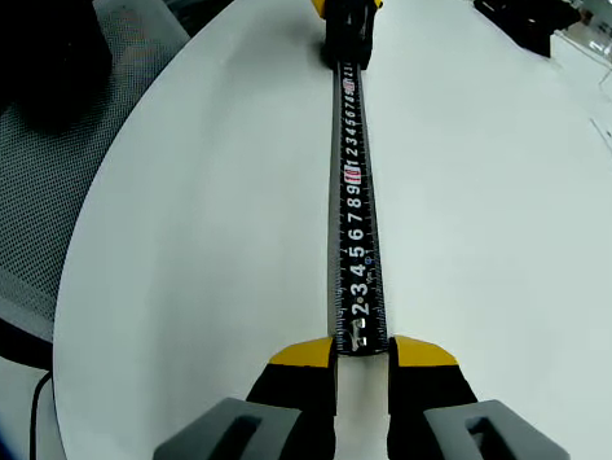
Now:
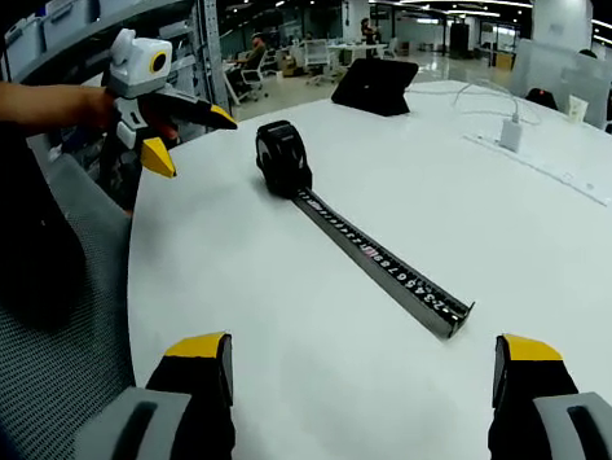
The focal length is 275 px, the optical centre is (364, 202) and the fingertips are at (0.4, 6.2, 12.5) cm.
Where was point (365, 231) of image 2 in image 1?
[372, 147]
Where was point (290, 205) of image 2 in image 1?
[328, 77]
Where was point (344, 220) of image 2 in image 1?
[364, 121]
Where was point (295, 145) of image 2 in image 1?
[355, 10]
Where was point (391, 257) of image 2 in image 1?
[369, 199]
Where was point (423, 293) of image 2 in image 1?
[359, 278]
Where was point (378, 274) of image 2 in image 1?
[335, 208]
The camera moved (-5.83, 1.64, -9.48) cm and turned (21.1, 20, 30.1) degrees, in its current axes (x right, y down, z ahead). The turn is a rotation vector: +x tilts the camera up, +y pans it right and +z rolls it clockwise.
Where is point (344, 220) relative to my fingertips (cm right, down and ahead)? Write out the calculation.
In image 1: (364, 121)
Lens distortion: small
Corrected for the turn = (364, 121) rotated by (-21.1, -20, -30.1) degrees = (252, 256)
Disparity in x = 252 - 344 = -92 px
Pixels from centre = 252 - 364 = -112 px
Depth = (focal length * move right - pixels from centre * move ahead) / disparity = (275 * (-5.83) - (-112) * (-9.48)) / (-92) = (-1603.25 - 1061.76) / (-92) = -2665.01 / (-92) = 29.0 cm
Right of the camera = (x - centre x) * depth / focal length = (344 - 364) * 29.0 / 275 = -2.1 cm
Down from the camera = (y - centre y) * depth / focal length = (220 - 202) * 29.0 / 275 = 1.9 cm
Offset = (right, down, depth) - fingertips = (-2.1, 1.9, 29.0) - (0.4, 6.2, 12.5) = (-2.5, -4.3, 16.5) cm
Is that point where the fingertips would close? no
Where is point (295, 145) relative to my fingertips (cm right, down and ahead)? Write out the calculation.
In image 1: (355, 10)
Lens distortion: too large to triangulate
Depth: about 31.8 cm
Right of the camera: about -8.3 cm
Down from the camera: about -6.8 cm
Offset = (right, down, depth) - fingertips = (-8.3, -6.8, 31.8) - (0.4, 6.2, 12.5) = (-8.7, -13.0, 19.3) cm
Is that point where the fingertips would close? no
